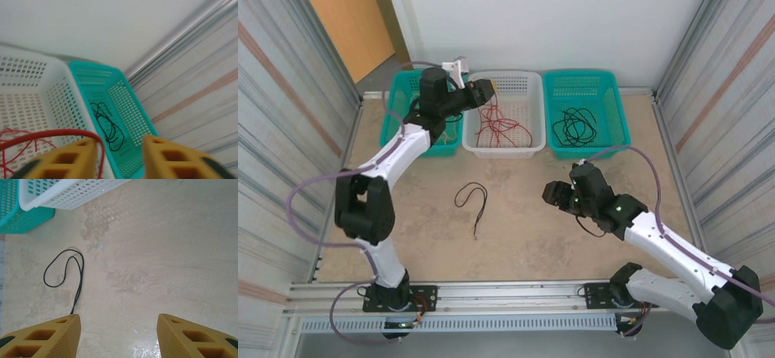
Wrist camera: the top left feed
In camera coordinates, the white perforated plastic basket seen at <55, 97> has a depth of 382 mm.
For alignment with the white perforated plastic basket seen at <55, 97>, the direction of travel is left.
